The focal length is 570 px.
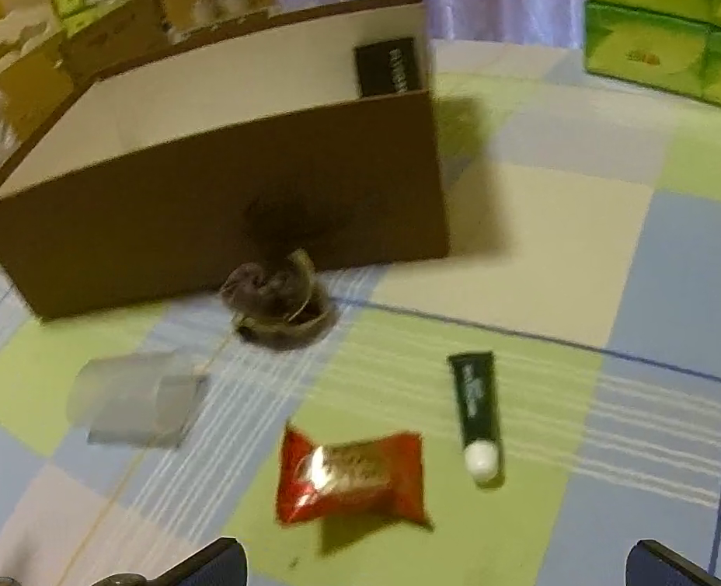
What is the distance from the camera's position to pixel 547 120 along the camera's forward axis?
0.489m

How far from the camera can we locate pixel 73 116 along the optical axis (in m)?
0.504

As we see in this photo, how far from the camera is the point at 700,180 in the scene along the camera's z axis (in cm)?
39.2

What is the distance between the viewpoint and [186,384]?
329 mm

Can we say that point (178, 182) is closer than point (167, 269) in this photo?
Yes

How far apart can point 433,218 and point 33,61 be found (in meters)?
1.226

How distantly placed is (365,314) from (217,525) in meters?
0.154

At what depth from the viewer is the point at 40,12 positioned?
4.573 feet

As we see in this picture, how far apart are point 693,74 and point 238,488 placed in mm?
533

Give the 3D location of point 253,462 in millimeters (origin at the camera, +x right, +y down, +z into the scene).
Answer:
(-57, 86, 291)

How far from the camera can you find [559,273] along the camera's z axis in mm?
345

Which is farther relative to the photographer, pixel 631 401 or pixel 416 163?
pixel 416 163

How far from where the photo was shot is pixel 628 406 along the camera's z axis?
0.266 meters

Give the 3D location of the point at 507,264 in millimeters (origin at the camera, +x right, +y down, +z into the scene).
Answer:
(92, -19, 361)

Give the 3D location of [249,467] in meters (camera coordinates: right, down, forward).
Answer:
(-0.059, 0.088, 0.289)

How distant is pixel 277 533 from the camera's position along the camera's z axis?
25.6 cm

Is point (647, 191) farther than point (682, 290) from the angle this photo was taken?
Yes

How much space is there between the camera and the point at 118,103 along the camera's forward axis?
0.558 metres

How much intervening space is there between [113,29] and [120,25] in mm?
30

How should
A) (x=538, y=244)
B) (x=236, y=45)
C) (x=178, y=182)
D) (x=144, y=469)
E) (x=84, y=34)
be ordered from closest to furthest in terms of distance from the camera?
(x=144, y=469)
(x=178, y=182)
(x=538, y=244)
(x=236, y=45)
(x=84, y=34)

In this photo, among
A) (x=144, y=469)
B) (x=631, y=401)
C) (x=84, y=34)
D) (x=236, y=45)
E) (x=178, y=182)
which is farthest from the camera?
(x=84, y=34)

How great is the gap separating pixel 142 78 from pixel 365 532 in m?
0.496

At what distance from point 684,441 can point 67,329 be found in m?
0.429
